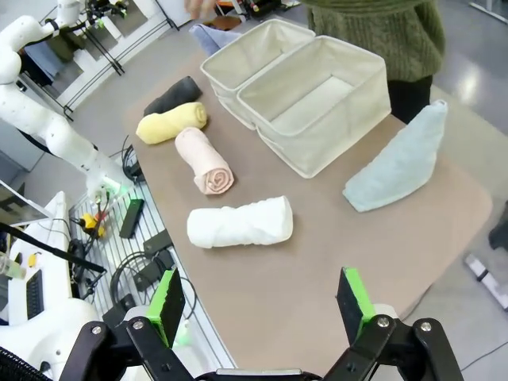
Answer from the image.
**Question:** To move the yellow roll at (155, 127) onto the spot of the white roll at (263, 222) by the shortest path, which way does it go in the image, right or left?
**Answer:** right

**Question:** To move the yellow roll at (155, 127) farther from the middle of the picture, which way would it have to go, right or left?
**Answer:** left

**Question:** If a ripple spread out evenly in all directions from the camera, which object would it pass second, the yellow roll at (155, 127) or the white roll at (263, 222)?
**Answer:** the yellow roll

